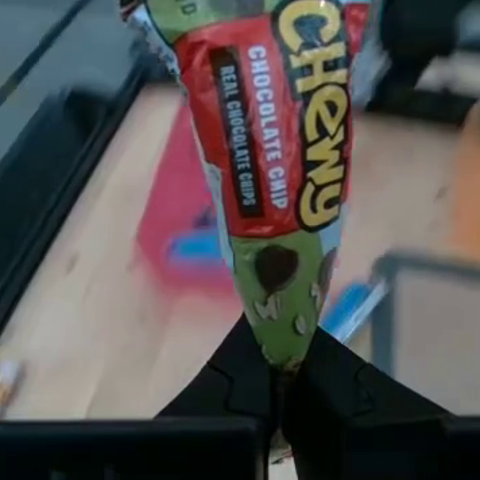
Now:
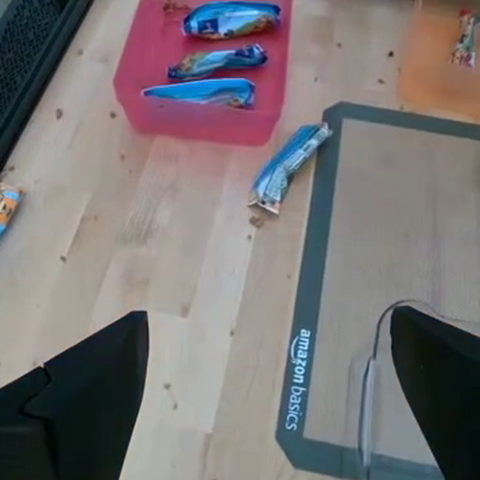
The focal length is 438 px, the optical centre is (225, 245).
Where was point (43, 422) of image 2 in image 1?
on the gripper
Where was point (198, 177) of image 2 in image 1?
hidden
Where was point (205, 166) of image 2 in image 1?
hidden
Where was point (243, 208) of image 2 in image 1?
hidden
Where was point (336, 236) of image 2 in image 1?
hidden
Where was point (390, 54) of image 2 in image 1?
[440, 194]
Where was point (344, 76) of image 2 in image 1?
[392, 219]
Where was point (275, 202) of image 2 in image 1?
hidden
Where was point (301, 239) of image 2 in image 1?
hidden
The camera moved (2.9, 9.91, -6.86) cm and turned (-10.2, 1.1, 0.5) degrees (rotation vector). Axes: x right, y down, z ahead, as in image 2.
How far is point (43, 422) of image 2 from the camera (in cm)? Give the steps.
Match in image 1: it moves with the camera, so can't triangulate
Estimated depth ≈ 5.8 cm
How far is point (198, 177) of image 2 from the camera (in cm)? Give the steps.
Match in image 1: hidden, so can't triangulate
Estimated depth ≈ 49.9 cm
